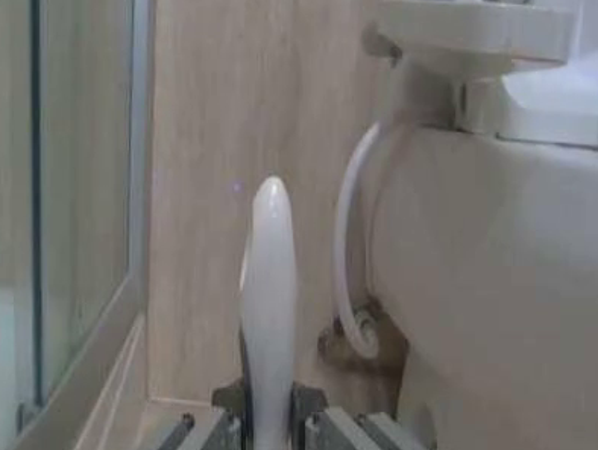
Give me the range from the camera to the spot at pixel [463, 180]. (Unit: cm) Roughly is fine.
~49 centimetres
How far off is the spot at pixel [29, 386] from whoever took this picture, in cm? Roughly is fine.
~50 centimetres
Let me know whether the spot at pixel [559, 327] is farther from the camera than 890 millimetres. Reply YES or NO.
NO
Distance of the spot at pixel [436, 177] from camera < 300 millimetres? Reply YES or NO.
NO
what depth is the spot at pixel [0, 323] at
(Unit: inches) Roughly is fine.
~17 inches
